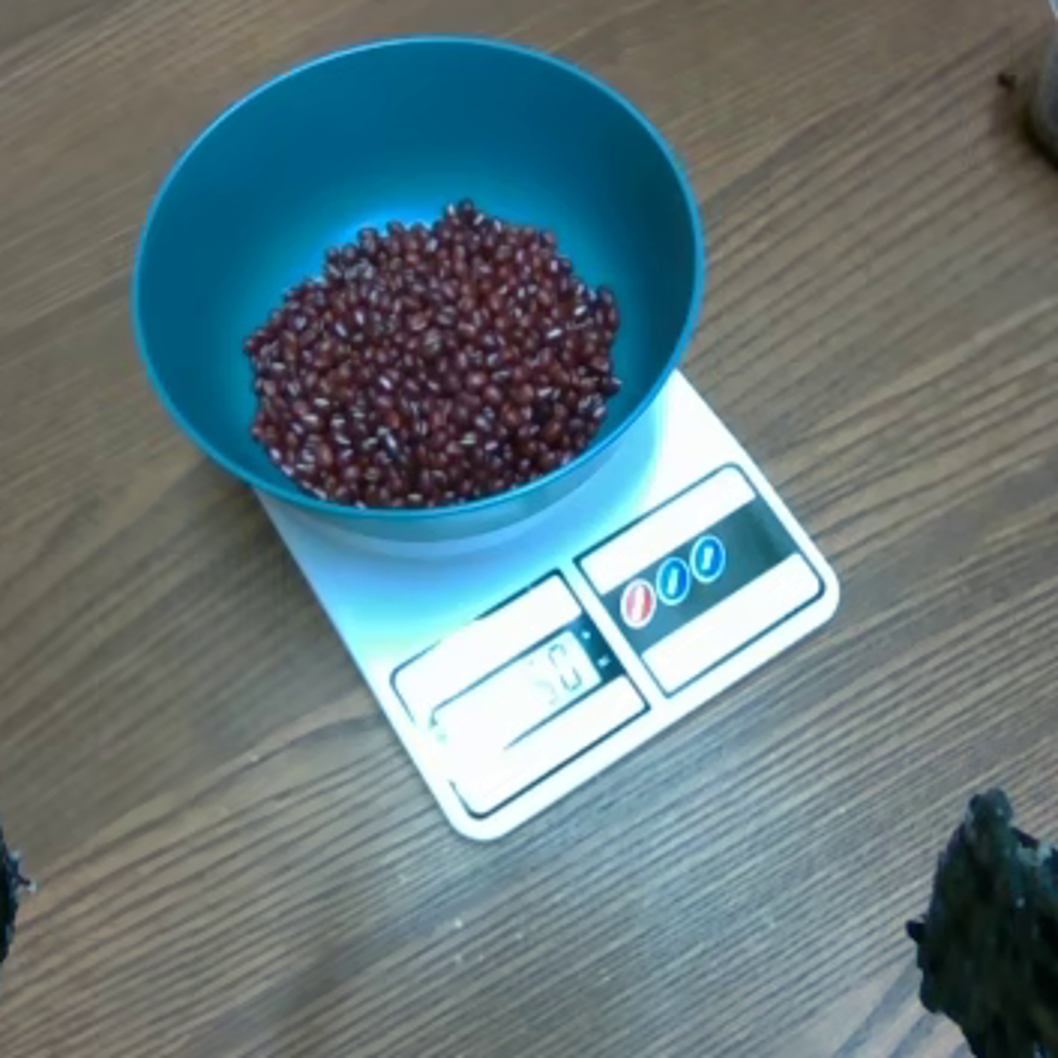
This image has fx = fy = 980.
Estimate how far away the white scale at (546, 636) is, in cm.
33.9
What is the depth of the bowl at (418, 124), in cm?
31.3
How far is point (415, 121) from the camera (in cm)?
33.7
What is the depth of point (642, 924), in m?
0.306
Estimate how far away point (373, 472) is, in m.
0.309
